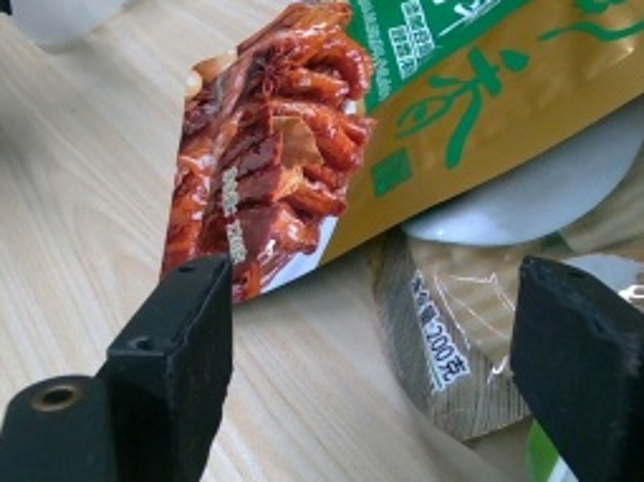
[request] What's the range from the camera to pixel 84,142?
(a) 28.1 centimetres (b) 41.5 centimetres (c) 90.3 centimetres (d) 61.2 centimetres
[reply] a
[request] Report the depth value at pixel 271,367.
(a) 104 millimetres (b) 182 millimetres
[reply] b
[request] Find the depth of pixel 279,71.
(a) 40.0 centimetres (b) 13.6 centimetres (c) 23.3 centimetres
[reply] c
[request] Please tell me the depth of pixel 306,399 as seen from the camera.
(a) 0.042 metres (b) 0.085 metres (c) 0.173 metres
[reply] c
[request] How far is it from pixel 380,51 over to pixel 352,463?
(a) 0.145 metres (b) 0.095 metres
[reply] a
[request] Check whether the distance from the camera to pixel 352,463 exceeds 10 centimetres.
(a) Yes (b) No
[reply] a
